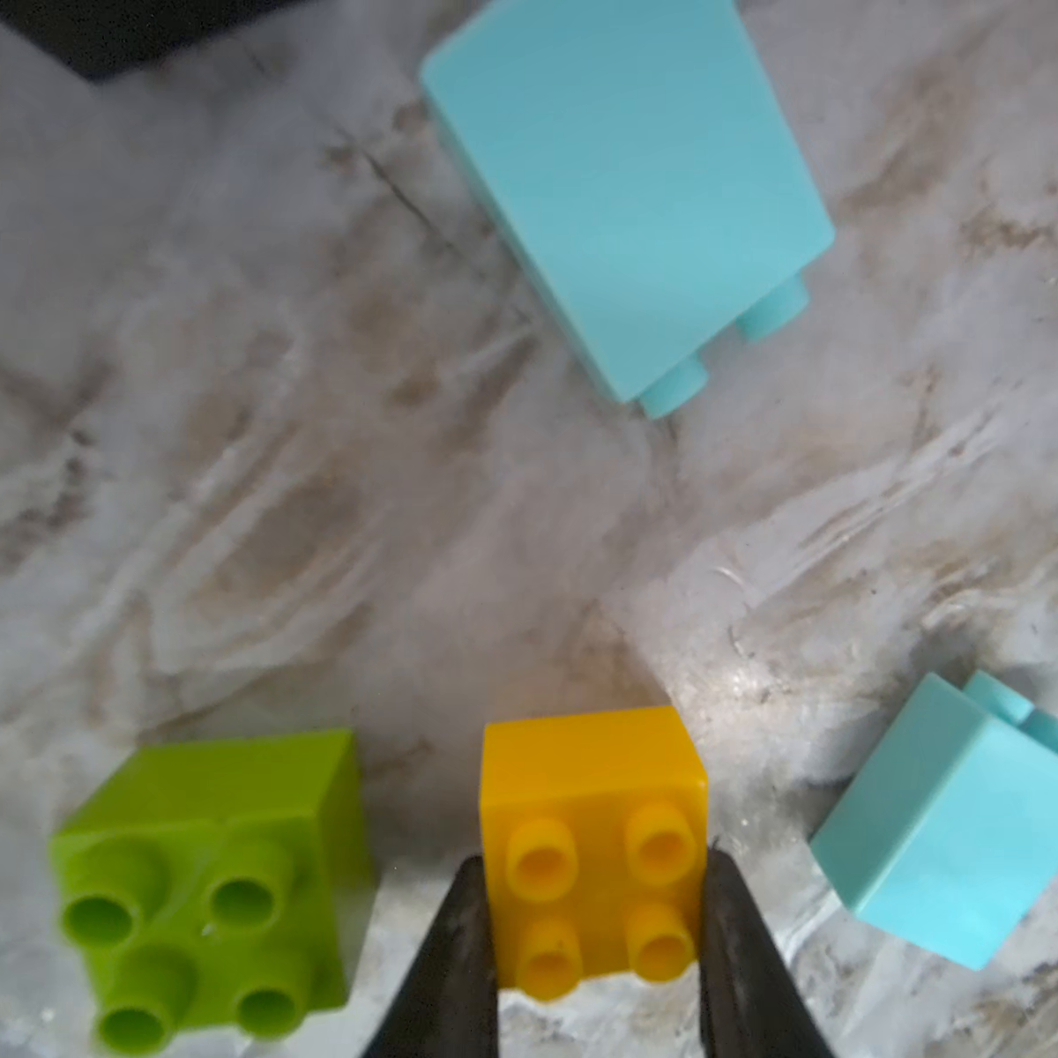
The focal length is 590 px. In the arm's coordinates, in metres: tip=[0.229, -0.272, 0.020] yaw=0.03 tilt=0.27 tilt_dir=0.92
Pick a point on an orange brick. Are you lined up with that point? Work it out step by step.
Orange brick: at (593, 853)
Spot straight below the gripper: (599, 886)
Gap right in the image ≈ -0.003 m
Gap up in the image ≈ 0.013 m
Image right, in the arm's axes = (cos(yaw), sin(yaw)) = (cos(0.03), sin(0.03)) = (1.000, 0.030)
Image up, in the arm's axes = (-sin(yaw), cos(yaw)) = (-0.030, 1.000)
Move = gap right * image right + gap up * image up = -0.003 * (1.000, 0.030) + 0.013 * (-0.030, 1.000) = (-0.003, 0.013) m
New position = tip + move = (0.229, -0.272) + (-0.003, 0.013) = (0.226, -0.259) m
Length of the move = sqrt((-0.003)^2 + 0.013^2) = 0.013 m
Lined up (within 0.02 m)? 0.013 < 0.02, so yes
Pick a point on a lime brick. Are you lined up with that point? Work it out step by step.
Lime brick: at (210, 888)
Spot straight below the gripper: (599, 886)
Gap right in the image ≈ -0.049 m
Gap up in the image ≈ 0.018 m
Image right, in the arm's axes = (cos(yaw), sin(yaw)) = (cos(0.03), sin(0.03)) = (1.000, 0.030)
Image up, in the arm's axes = (-sin(yaw), cos(yaw)) = (-0.030, 1.000)
Move = gap right * image right + gap up * image up = -0.049 * (1.000, 0.030) + 0.018 * (-0.030, 1.000) = (-0.050, 0.017) m
New position = tip + move = (0.229, -0.272) + (-0.050, 0.017) = (0.179, -0.255) m
Length of the move = sqrt((-0.050)^2 + 0.017^2) = 0.053 m
Lined up (within 0.02 m)? 0.053 >= 0.02, so no
